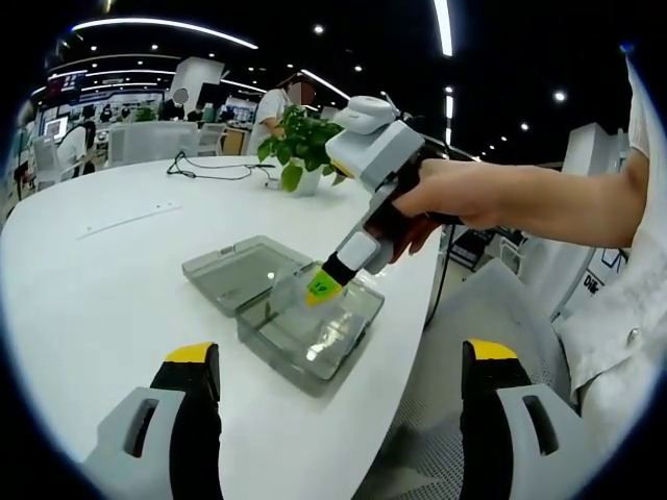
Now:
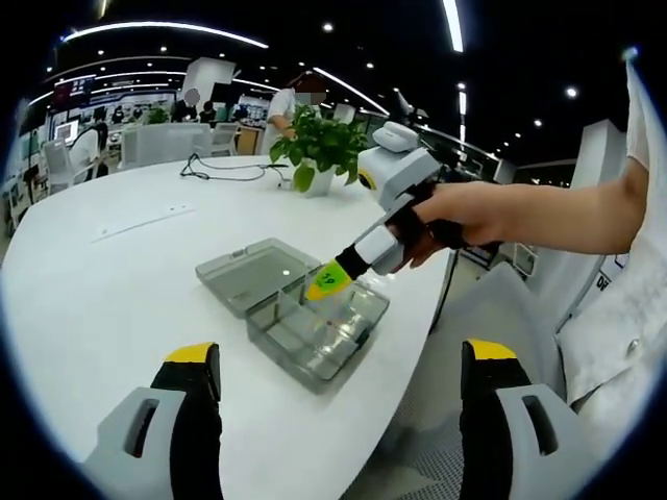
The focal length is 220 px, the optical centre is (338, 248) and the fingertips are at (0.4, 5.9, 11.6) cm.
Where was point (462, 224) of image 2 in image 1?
[454, 214]
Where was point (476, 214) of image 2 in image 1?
[470, 201]
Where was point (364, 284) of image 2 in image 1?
[357, 282]
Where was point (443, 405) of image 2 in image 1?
[441, 404]
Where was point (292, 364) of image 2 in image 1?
[287, 363]
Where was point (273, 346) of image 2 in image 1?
[266, 345]
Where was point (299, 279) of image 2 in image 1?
[290, 277]
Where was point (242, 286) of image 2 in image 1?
[230, 284]
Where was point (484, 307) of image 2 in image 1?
[478, 303]
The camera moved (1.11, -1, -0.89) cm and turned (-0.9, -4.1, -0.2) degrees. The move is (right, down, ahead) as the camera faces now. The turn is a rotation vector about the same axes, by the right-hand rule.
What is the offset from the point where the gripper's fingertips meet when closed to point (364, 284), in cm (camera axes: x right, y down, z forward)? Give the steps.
Match in image 1: (357, 282)
Lens distortion: small
Corrected for the turn = (357, 282) rotated by (0.9, 4.1, 0.2) degrees = (373, 279)
Parallax in x = 373 - 364 = 9 px, too small to triangulate
Depth: about 31.7 cm
Right of the camera = (x - centre x) * depth / focal length = (364 - 338) * 31.7 / 220 = 3.7 cm
Down from the camera = (y - centre y) * depth / focal length = (284 - 248) * 31.7 / 220 = 5.2 cm
Offset = (right, down, depth) - fingertips = (3.7, 5.2, 31.7) - (0.4, 5.9, 11.6) = (3.3, -0.7, 20.1) cm
Would closing now pinch that exact spot? no
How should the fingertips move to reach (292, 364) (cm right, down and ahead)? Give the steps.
Match in image 1: (287, 363)
Lens distortion: noticeable, but triangulation still works here
Corrected for the turn = (287, 363) rotated by (0.9, 4.1, 0.2) degrees = (303, 357)
Parallax in x = 303 - 292 = 11 px
Pixels from centre = 303 - 338 = -35 px
Depth = (focal length * move right - pixels from centre * move ahead) / parallax = (220 * 1.11 - (-35) * (-0.89)) / 11 = (244.2 - 31.15) / 11 = 213.05 / 11 = 19.4 cm
Right of the camera: about -4.6 cm
Down from the camera: about 11.5 cm
Offset = (right, down, depth) - fingertips = (-4.6, 11.5, 19.4) - (0.4, 5.9, 11.6) = (-5.0, 5.6, 7.8) cm
Would closing now pinch that exact spot? no
